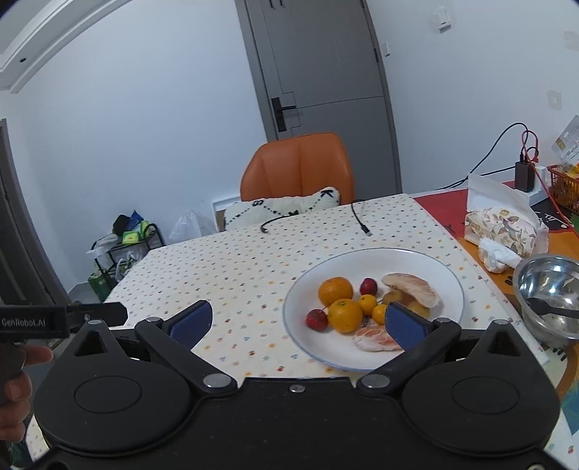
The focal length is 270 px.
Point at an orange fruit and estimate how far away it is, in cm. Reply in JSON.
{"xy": [344, 313], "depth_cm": 28.2}
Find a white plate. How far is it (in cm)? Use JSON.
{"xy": [332, 348], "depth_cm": 27.4}
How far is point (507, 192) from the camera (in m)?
0.305
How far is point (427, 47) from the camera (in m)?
0.940
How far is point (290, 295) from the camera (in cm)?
32.4
